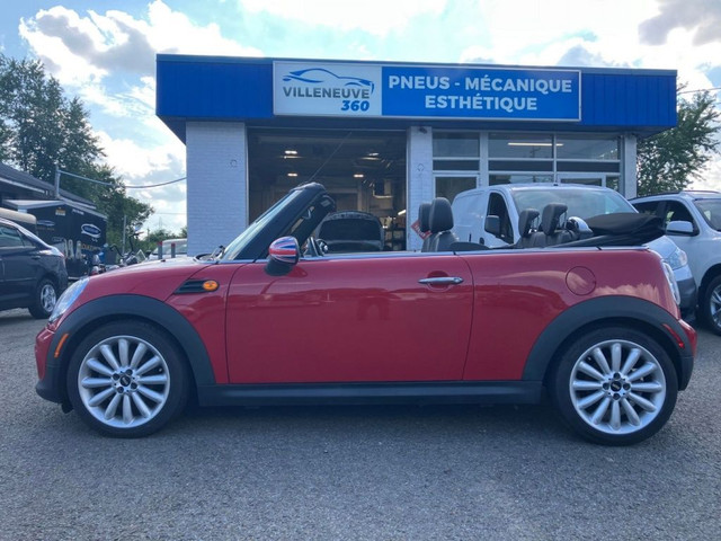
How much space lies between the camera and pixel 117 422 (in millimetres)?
3715

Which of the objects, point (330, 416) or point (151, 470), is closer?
point (151, 470)

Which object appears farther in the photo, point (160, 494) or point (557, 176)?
point (557, 176)

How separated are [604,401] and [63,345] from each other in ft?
10.9

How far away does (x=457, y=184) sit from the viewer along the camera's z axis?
1381cm

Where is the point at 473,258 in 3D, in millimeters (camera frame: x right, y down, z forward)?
(714, -75, 3766)

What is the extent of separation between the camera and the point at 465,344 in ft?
12.1

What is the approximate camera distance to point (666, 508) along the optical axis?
112 inches

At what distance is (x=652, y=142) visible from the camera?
896 inches

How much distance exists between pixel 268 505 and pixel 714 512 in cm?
211

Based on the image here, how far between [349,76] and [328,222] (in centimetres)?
449

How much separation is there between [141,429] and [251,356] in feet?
2.71

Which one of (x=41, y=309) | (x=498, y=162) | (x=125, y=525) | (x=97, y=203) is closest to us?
(x=125, y=525)

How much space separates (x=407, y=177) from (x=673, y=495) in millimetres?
11107

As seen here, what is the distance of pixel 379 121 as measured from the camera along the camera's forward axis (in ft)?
42.3

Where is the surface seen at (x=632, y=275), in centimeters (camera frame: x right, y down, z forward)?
(170, 3, 372)

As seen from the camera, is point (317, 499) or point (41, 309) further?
point (41, 309)

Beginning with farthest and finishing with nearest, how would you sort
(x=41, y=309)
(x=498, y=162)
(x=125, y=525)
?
(x=498, y=162)
(x=41, y=309)
(x=125, y=525)

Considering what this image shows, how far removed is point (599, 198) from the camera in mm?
7367

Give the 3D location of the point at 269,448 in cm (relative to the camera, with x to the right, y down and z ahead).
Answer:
(-55, 107, 360)

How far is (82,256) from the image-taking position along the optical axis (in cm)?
2020

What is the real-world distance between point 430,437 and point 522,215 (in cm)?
231

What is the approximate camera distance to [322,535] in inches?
102
